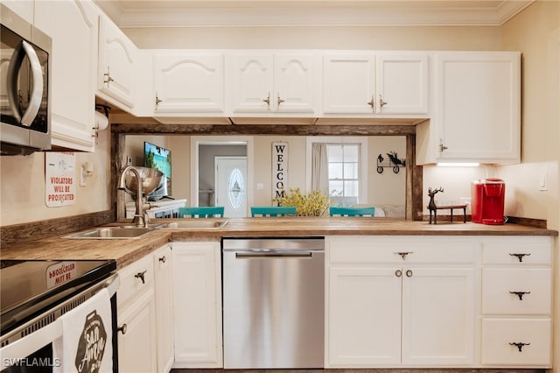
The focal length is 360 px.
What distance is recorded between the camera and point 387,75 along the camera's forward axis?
244 centimetres

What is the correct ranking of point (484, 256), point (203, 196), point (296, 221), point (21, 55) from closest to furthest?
point (21, 55) < point (484, 256) < point (296, 221) < point (203, 196)

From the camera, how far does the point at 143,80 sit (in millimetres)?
2439

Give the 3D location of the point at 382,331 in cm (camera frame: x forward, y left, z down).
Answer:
(220, -62, 88)

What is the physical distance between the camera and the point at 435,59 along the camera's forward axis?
2.44 m

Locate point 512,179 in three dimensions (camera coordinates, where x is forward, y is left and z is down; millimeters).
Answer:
(2592, -1663, -47)

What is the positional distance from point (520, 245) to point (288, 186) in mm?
3208

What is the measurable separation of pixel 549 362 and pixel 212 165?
6096 millimetres

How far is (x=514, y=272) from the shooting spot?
2172 millimetres

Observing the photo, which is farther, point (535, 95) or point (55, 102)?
point (535, 95)

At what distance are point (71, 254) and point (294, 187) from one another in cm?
379

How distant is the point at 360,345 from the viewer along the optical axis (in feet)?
7.22

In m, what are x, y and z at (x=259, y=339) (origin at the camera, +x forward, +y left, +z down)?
(2.20, 0.12, 0.93)

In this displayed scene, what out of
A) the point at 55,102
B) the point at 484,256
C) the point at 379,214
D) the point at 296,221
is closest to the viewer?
the point at 55,102

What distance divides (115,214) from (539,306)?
287cm

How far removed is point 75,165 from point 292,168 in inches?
123

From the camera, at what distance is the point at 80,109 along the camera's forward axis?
168 cm

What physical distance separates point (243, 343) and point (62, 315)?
1411 millimetres

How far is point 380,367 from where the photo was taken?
2203 millimetres

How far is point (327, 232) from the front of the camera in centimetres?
217

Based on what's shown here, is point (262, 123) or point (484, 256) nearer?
point (484, 256)

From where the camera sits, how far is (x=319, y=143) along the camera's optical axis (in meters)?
4.92

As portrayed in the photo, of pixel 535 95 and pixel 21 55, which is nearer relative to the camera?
pixel 21 55
